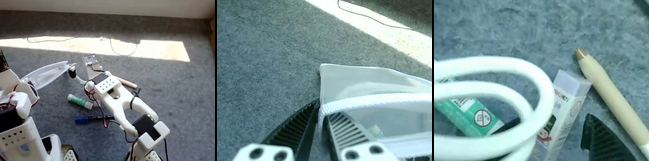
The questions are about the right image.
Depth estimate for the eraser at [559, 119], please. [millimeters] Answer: Roughly 121 millimeters from the viewpoint.
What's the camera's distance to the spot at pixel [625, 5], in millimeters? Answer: 122 millimeters, roughly.
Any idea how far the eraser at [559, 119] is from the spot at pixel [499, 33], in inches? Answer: Just about 2.4 inches.
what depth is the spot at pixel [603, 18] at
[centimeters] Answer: Roughly 12.4 centimeters from the viewpoint.
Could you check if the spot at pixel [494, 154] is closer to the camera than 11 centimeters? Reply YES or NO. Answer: YES
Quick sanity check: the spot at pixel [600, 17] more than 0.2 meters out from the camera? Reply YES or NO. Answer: NO
